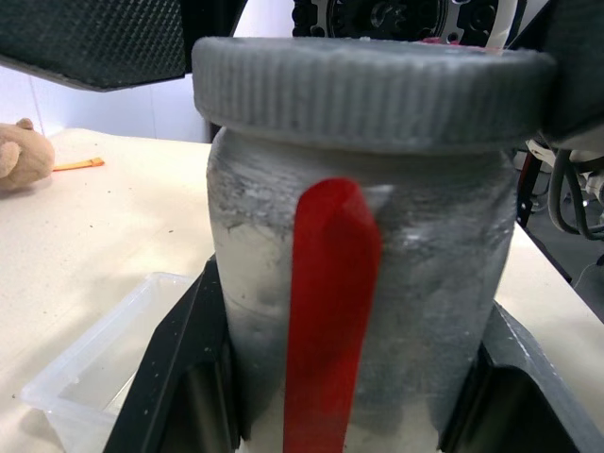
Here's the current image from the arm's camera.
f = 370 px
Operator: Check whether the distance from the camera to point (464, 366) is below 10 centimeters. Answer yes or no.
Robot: Yes.
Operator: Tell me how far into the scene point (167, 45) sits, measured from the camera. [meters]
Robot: About 0.07 meters.
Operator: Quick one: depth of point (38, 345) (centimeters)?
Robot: Estimated at 26 centimeters.
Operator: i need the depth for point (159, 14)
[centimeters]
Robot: About 7 centimeters from the camera.
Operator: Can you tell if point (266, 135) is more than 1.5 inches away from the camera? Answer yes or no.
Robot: Yes.
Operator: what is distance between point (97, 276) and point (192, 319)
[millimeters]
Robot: Approximately 322 millimeters.
